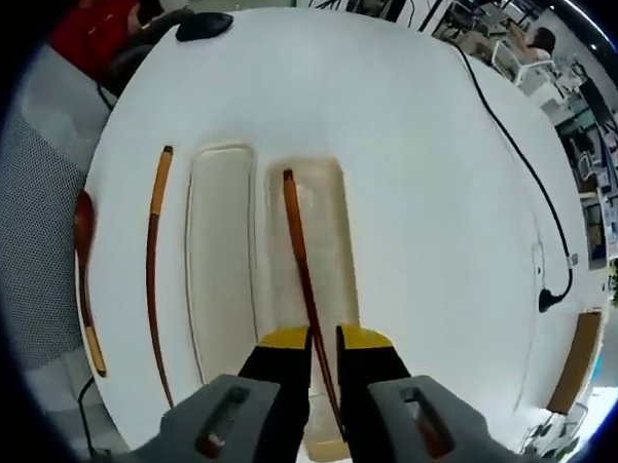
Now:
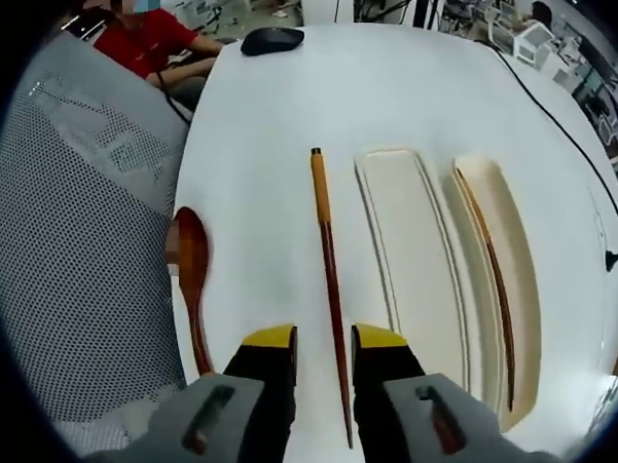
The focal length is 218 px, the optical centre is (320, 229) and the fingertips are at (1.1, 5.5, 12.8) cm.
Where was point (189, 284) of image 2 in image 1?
[79, 254]
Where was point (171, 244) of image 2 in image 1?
[73, 220]
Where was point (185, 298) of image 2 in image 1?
[76, 265]
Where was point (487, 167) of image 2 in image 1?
[332, 170]
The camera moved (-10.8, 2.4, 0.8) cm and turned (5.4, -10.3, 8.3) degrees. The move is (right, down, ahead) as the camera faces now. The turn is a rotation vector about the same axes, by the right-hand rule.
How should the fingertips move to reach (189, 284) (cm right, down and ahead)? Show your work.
Same point in image 1: (79, 254)
Lens distortion: too large to triangulate
Estimated depth: about 13.5 cm
Right of the camera: about -9.6 cm
Down from the camera: about 4.1 cm
From the fingertips = (right, down, depth) - fingertips = (-9.6, 4.1, 13.5) - (1.1, 5.5, 12.8) = (-10.7, -1.4, 0.7) cm
Between the fingers? no
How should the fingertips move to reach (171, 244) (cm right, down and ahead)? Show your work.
Same point in image 1: (73, 220)
Lens distortion: too large to triangulate
Estimated depth: about 14.0 cm
Right of the camera: about -11.6 cm
Down from the camera: about 1.2 cm
From the fingertips = (right, down, depth) - fingertips = (-11.6, 1.2, 14.0) - (1.1, 5.5, 12.8) = (-12.7, -4.3, 1.2) cm
Between the fingers? no
